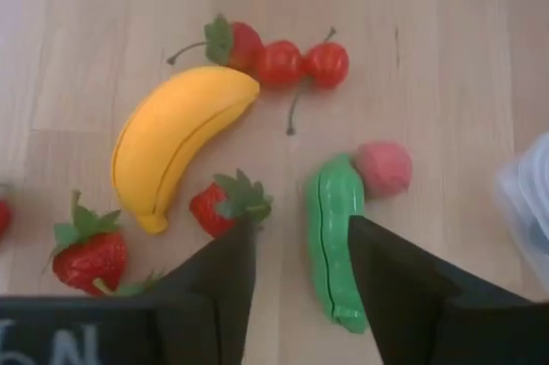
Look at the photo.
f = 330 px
Tell me the sideways offset of the yellow banana seen at (180,137) relative to the end effector. (in centimetres) Format: JSON Positive means right.
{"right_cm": -5.1}
Give the along-axis distance from the fingertip plane to the green pod seen at (332,243). (in centimetres) Format: JSON
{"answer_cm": 4.6}
How far must the end effector travel sideways and vertically to aim directly at the green pod seen at (332,243), in centimetres? Format: JSON Positive means right and down.
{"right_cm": 2.3, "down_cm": 3.1}
